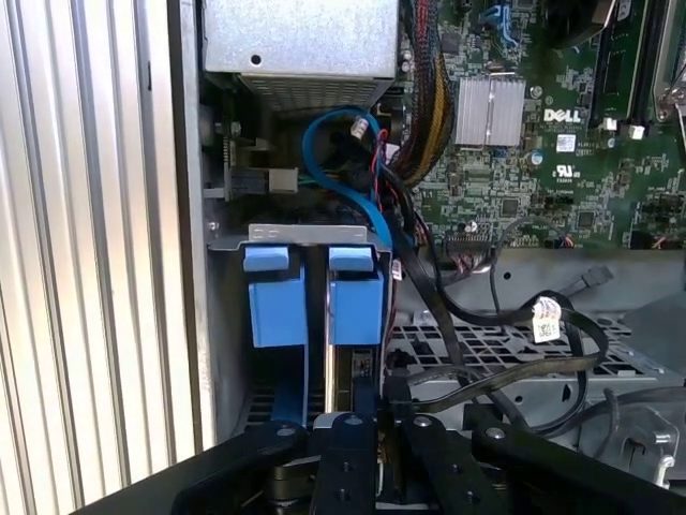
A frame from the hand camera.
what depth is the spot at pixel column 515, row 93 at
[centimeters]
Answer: 27.0 centimeters, roughly.
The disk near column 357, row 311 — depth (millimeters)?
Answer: Somewhere near 166 millimeters.
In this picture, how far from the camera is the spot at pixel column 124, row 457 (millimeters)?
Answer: Looks like 348 millimeters.
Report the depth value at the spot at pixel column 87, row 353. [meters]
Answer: Approximately 0.325 meters.
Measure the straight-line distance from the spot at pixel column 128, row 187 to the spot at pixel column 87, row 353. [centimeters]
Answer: It comes to 13.5 centimeters.
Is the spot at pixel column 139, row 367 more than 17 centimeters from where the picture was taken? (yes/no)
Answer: Yes.
